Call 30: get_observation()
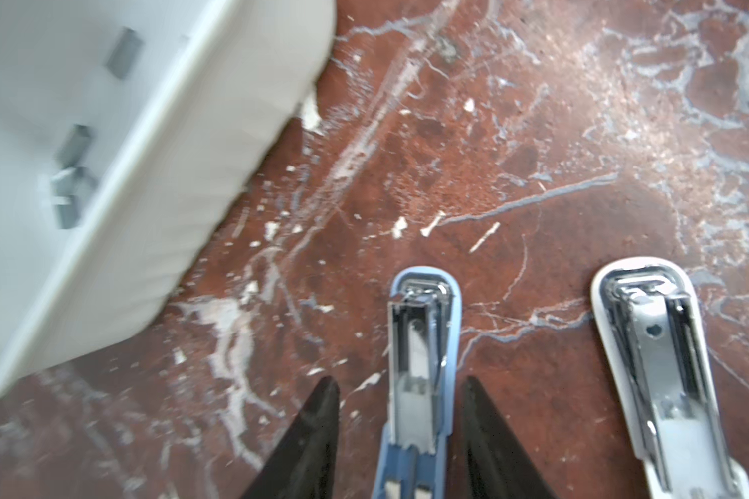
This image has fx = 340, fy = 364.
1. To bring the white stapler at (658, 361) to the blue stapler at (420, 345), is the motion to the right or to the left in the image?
left
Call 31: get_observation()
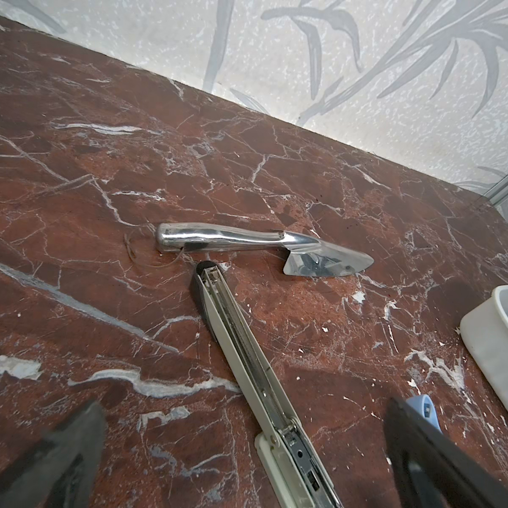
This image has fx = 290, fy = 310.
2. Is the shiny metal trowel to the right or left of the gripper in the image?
right
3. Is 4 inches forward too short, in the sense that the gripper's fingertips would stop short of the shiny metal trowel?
Yes
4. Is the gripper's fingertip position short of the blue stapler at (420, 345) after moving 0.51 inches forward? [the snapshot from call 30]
Yes
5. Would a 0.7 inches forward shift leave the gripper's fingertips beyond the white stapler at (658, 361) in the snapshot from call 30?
Yes
